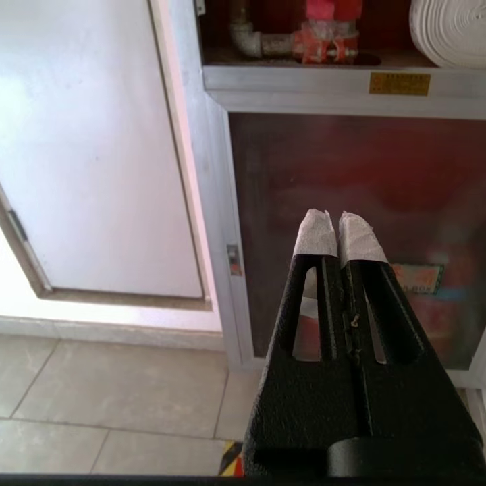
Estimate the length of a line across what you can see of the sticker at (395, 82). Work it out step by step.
True size ≈ 9.2 cm
Edge pixels: (370, 82), (429, 84)
Size in pixels = √((429 - 370)² + (84 - 82)²) = 59 px
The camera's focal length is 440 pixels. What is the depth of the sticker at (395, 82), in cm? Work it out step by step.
Distance = focal length × true size / size in pixels = 440 × 9.2 / 59 = 68.6 cm
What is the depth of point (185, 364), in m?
1.423
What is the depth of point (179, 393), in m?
1.346
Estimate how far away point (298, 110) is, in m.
0.737
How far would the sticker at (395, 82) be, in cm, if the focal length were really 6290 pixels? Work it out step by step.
Distance = focal length × true size / size in pixels = 6290 × 9.2 / 59 = 980.8 cm
